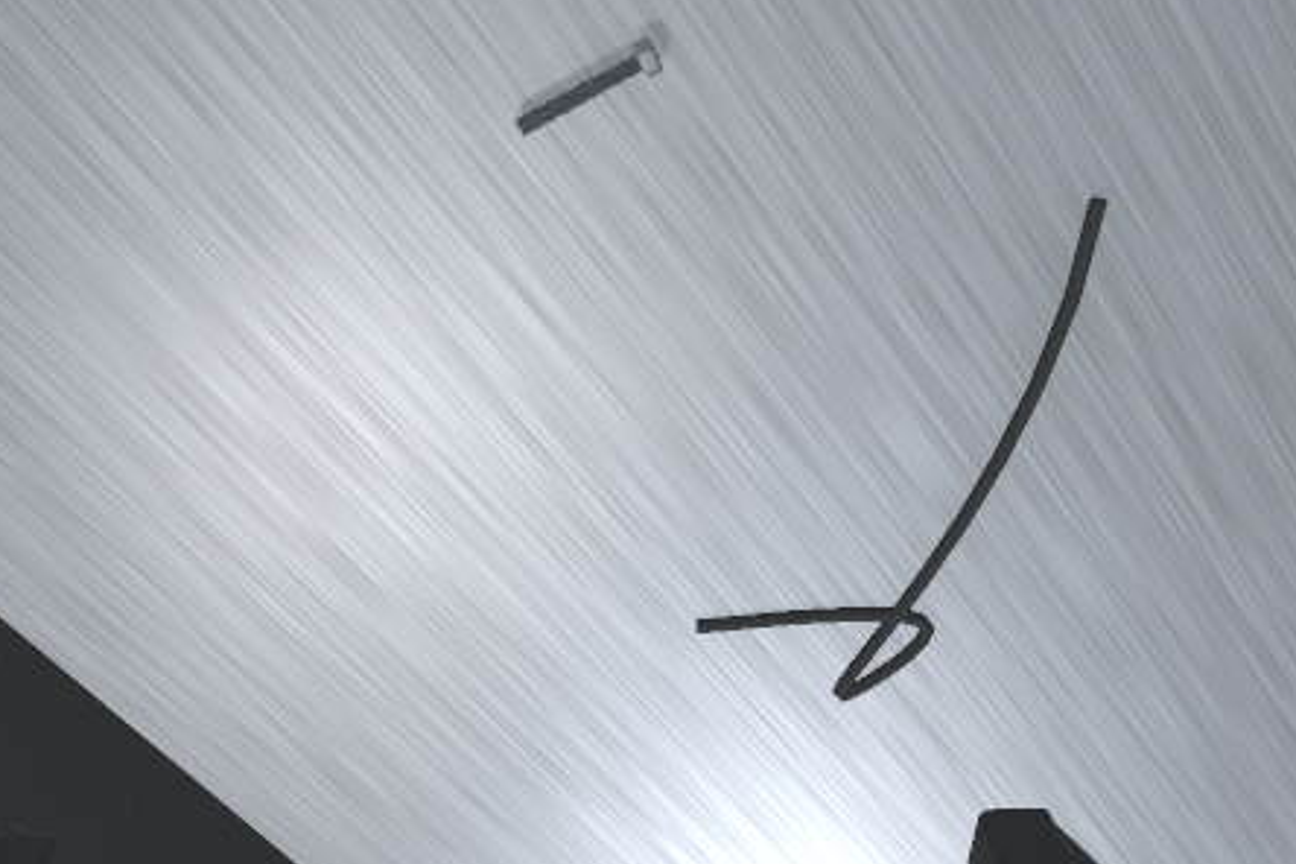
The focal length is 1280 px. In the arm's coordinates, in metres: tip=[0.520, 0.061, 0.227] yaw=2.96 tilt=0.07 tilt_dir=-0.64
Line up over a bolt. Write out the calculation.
Bolt: pixel (594, 86)
Going straight down, the gripper lands at: (563, 74)
Offset right in the picture ≈ 0.009 m
Offset up in the picture ≈ -0.002 m
Picture right, in the arm's axes = (cos(yaw), sin(yaw)) = (cos(2.96), sin(2.96)) = (-0.984, 0.181)
Picture up, in the arm's axes = (-sin(yaw), cos(yaw)) = (-0.181, -0.984)
Move = offset right × picture right + offset up × picture up = 0.009 × (-0.984, 0.181) + (-0.002) × (-0.181, -0.984) = (-0.008, 0.004) m
New position = tip + move = (0.520, 0.061) + (-0.008, 0.004) = (0.512, 0.065) m
Length of the move = √((-0.008)² + 0.004²) = 0.009 m
Already lined up (within 0.02 m)? 0.009 < 0.02, so yes
